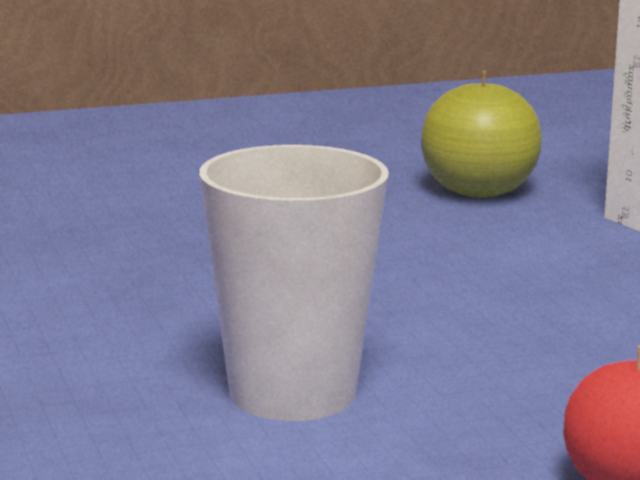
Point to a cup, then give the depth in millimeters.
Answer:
(293, 273), 751 millimeters

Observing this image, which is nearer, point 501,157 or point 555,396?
point 555,396

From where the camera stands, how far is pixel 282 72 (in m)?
1.37

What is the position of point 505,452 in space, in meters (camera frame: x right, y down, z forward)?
(0.084, 0.097, 0.756)

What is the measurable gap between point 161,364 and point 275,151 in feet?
0.41

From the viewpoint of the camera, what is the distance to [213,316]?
0.91 metres

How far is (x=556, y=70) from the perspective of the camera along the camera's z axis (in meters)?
1.45

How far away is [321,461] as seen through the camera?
0.75 m

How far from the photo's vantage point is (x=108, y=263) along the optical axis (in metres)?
0.98

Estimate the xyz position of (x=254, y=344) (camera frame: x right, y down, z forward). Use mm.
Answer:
(-30, 49, 772)

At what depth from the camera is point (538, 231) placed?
3.440 ft

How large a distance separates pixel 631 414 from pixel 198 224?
428mm

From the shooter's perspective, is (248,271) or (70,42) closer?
(248,271)

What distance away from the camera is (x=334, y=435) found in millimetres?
771

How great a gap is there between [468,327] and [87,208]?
305 mm

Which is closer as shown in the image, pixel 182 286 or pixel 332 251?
pixel 332 251

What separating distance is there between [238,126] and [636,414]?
25.15 inches

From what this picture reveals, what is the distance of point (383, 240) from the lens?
1029 mm
